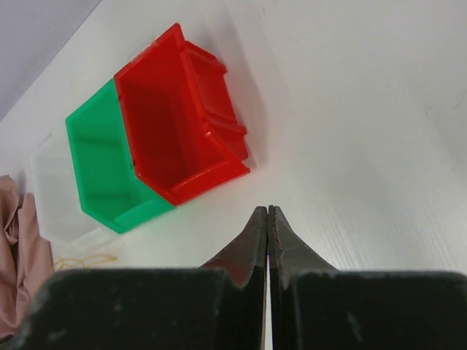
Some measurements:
If the robot turned its wrist camera as little as possible so that the green tray located at (120, 202) ended up dead centre, would it turn left or right?

Left

To grab the pink garment located at (9, 253), should the gripper move toward the left or right side of the image?

Left

Which direction of camera yaw, left or right, would bring the pink garment located at (9, 253) closer to the middle of the image?

Left

